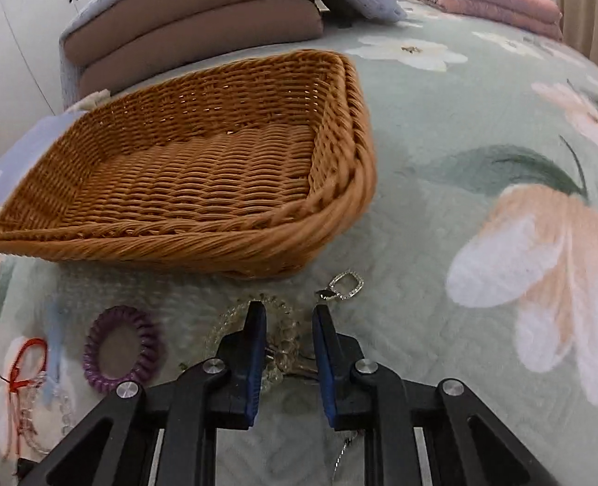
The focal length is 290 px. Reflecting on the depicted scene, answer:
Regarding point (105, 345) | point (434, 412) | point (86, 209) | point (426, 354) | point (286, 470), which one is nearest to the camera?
point (434, 412)

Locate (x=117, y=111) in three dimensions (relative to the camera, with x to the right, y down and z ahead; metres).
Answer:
(-0.183, -0.133, 0.225)

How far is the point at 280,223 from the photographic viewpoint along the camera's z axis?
0.09 m

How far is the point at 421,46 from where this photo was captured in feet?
1.20

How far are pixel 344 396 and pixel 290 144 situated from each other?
0.556ft

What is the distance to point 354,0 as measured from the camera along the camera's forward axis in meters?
0.43

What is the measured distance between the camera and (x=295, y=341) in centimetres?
12.4

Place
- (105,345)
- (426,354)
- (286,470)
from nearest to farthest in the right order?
(286,470), (426,354), (105,345)

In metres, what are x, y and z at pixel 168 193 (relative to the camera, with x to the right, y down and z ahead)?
(-0.089, -0.034, 0.179)

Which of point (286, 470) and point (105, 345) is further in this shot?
point (105, 345)

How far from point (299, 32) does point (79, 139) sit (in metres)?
0.44

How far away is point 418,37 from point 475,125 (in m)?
0.36

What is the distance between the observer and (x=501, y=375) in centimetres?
9.5

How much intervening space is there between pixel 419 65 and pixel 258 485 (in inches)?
17.15

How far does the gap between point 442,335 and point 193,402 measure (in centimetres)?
10.5

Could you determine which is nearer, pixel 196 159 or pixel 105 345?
pixel 105 345

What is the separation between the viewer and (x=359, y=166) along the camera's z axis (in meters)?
0.09

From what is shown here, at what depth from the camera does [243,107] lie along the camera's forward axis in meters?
0.21

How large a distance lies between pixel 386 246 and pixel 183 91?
0.21m

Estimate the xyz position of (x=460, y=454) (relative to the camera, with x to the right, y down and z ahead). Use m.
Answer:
(0.037, 0.047, 0.043)

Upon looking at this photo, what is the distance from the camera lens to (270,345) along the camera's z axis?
0.12 m

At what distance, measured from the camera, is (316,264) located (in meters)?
0.15

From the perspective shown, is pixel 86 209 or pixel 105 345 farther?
pixel 86 209
